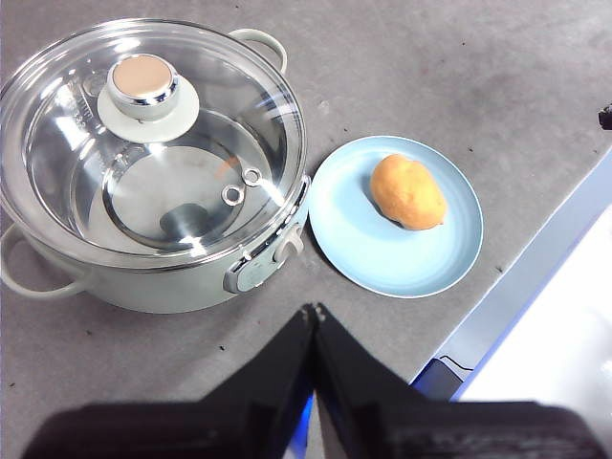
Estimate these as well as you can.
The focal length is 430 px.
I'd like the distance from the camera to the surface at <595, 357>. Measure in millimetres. That's 486 millimetres.
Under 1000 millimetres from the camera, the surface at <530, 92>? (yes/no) Yes
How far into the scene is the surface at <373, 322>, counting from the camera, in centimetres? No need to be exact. Estimated at 45 centimetres.
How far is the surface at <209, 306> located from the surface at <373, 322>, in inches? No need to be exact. Estimated: 7 inches.
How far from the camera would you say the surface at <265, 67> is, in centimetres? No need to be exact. 40 centimetres or so.
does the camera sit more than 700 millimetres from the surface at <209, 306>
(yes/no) No
